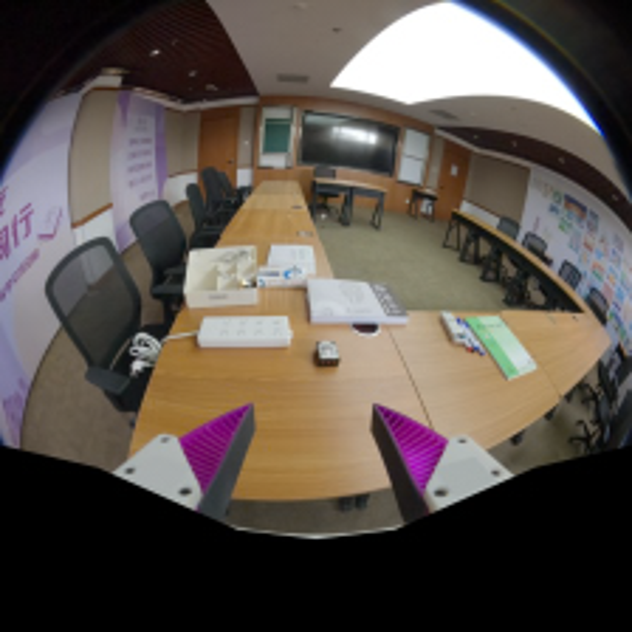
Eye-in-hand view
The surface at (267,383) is 0.0 cm above the table.
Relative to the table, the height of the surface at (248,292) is 4.0 cm.
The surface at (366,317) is 2.1 cm above the table.
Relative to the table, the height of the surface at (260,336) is 2.8 cm.
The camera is 41.2 cm above the table.
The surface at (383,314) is 2.6 cm above the table.
